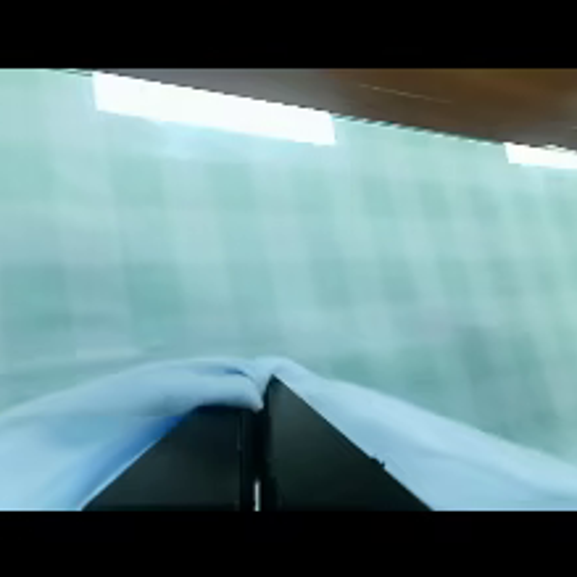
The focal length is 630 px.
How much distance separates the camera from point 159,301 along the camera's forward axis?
0.417m

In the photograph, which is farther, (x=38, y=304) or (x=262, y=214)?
(x=262, y=214)

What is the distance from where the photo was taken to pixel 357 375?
0.496m

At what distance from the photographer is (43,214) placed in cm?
38.8

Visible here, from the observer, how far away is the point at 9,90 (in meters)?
0.399

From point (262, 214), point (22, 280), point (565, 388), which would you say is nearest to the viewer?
point (22, 280)

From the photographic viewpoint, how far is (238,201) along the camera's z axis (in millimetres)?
481

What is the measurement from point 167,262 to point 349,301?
0.160m

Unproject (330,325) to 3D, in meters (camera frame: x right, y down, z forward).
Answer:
(0.033, 0.029, 0.496)

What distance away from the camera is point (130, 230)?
0.421 metres

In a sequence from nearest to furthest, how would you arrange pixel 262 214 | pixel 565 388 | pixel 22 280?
pixel 22 280
pixel 262 214
pixel 565 388

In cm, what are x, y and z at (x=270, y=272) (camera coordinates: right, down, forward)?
(-1.4, -1.2, 47.8)

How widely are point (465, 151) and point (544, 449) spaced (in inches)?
12.12

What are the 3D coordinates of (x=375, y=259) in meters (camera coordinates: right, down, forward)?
(0.075, -0.025, 0.548)

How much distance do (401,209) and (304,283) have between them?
0.481 feet

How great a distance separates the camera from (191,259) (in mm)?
441

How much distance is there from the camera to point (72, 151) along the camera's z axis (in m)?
0.413

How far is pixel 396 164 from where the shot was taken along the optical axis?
0.602m

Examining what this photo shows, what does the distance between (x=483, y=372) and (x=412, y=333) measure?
0.090 m

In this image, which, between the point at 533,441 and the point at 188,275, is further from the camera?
the point at 533,441

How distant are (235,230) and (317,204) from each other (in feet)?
0.291

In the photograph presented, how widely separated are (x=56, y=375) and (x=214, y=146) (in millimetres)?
214
